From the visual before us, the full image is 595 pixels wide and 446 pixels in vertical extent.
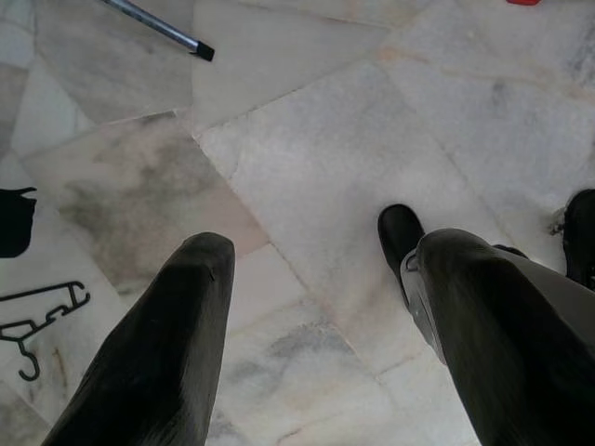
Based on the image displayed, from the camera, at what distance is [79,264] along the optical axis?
712 mm

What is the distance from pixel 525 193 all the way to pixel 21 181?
35.42 inches

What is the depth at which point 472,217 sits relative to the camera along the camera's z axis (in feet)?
1.999

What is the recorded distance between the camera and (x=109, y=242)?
69.8cm

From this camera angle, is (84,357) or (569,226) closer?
(569,226)

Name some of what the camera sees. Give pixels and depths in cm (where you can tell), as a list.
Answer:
- marble floor (373,140): 61.9 cm
- thin black hanger (35,328)

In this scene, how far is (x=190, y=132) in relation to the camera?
65.5 cm

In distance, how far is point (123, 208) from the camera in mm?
687

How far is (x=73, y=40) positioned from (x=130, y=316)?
2.580ft

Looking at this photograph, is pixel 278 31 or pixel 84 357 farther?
pixel 84 357

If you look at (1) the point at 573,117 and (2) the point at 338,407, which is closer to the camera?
(1) the point at 573,117

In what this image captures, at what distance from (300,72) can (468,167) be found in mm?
313

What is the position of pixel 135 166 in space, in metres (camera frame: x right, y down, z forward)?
(-0.301, -0.100, 0.676)

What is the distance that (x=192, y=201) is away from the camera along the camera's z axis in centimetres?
66.7

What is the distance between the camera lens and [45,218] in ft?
2.345

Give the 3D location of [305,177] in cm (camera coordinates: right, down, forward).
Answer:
(0.5, -7.6, 63.7)

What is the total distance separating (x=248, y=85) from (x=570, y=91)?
50.5cm

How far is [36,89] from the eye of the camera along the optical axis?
0.693 m
